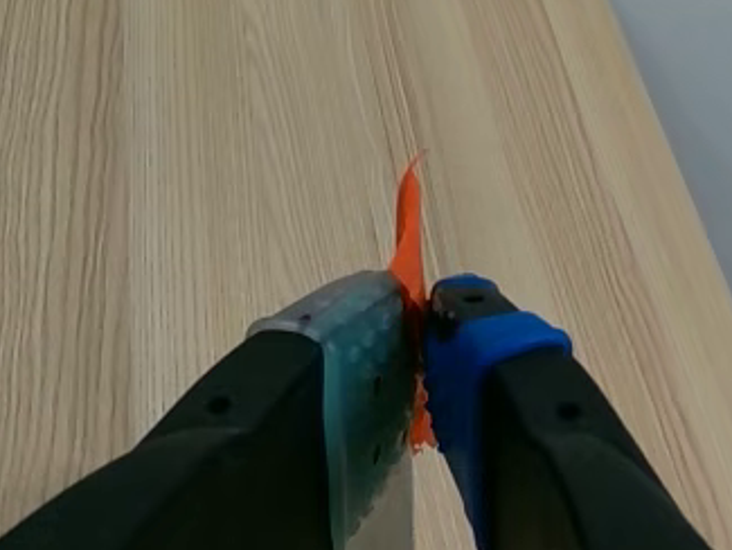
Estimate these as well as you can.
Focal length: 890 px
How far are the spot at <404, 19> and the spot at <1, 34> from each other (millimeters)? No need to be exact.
Roughly 266mm.
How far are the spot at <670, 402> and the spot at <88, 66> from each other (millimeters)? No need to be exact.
Roughly 405mm.
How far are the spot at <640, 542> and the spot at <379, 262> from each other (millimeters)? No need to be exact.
Roughly 462mm.
